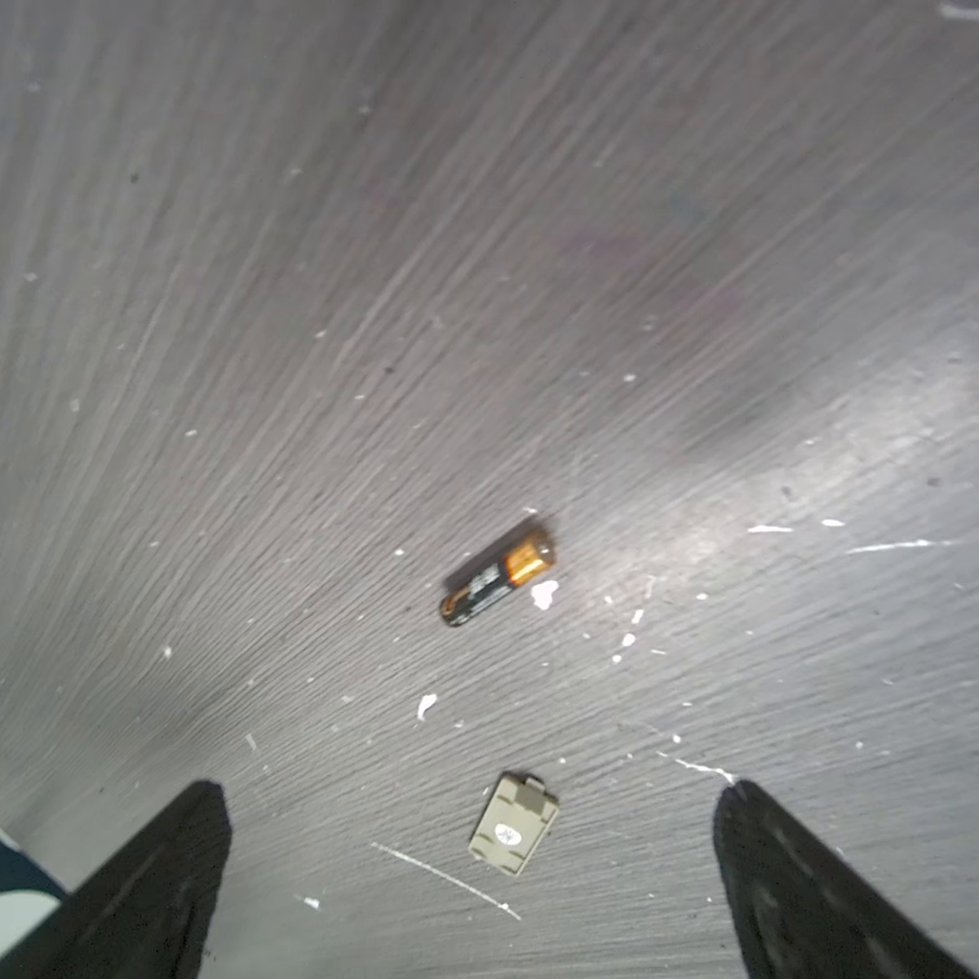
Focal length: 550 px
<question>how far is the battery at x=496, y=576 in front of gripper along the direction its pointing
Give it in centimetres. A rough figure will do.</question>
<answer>8</answer>
